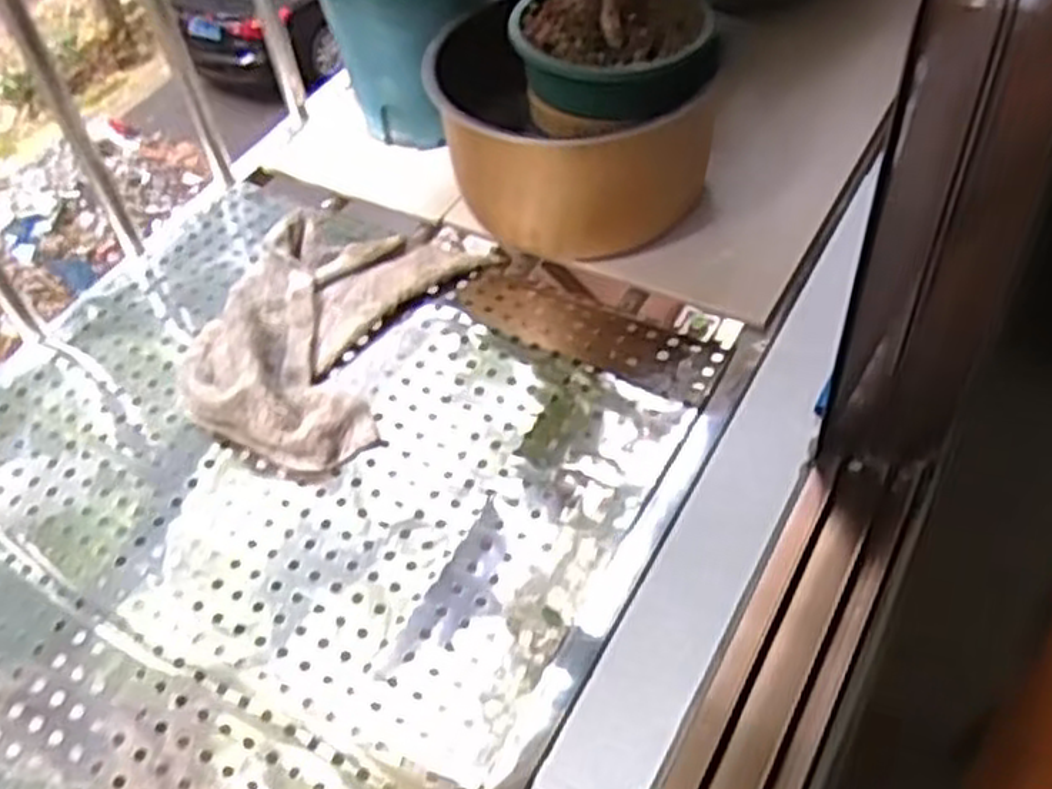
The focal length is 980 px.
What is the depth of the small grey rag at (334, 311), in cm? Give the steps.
Edge pixels: (441, 238), (283, 473)
Actual size: about 21.9 cm
Size in the image = sqrt((441 - 283)^2 + (473 - 238)^2) = 283 px
Distance = focal length * actual size / size in the image = 980 * 21.9 / 283 = 75.8 cm
